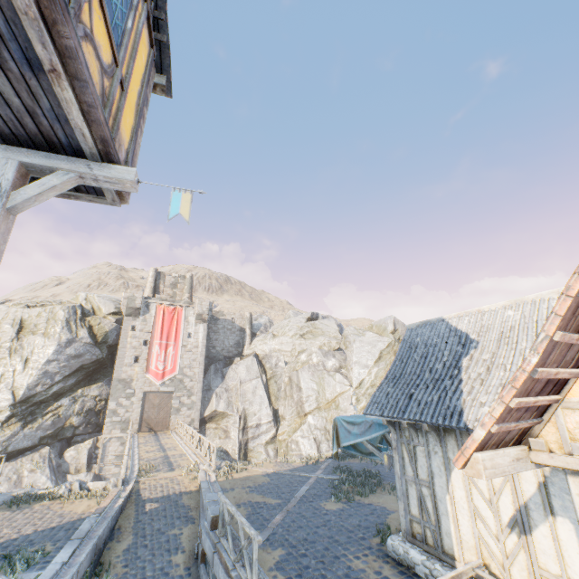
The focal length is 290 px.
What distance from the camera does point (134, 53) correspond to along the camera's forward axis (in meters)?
4.09

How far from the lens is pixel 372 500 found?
11.4 meters

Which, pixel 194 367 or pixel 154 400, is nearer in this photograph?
pixel 154 400

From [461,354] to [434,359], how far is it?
789 millimetres

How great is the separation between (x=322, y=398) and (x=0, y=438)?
28.5 m

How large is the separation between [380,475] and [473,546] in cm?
938

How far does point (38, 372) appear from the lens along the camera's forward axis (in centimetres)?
2688

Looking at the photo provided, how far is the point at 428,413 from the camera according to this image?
721cm

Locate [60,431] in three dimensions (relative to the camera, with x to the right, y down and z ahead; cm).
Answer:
(-2182, 1356, 2755)

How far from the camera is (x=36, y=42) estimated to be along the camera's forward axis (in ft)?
7.81

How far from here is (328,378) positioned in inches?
1252

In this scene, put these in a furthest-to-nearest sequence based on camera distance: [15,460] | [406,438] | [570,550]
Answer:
[15,460] > [406,438] > [570,550]

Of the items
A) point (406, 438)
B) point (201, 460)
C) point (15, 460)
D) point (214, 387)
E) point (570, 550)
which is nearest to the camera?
point (570, 550)

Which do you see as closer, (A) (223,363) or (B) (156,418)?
(B) (156,418)

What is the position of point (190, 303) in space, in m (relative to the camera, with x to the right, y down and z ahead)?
(-12.15, 1.72, 35.50)

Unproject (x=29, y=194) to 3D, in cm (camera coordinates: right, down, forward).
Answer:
(-300, -110, 333)

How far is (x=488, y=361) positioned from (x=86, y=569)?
1186 cm

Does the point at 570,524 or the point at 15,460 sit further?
the point at 15,460

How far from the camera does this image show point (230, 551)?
24.3ft

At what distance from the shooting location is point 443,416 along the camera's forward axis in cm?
678

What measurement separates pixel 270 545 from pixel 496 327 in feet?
28.5

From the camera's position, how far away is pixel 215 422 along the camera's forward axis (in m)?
32.9

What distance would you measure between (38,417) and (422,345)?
33.5 m
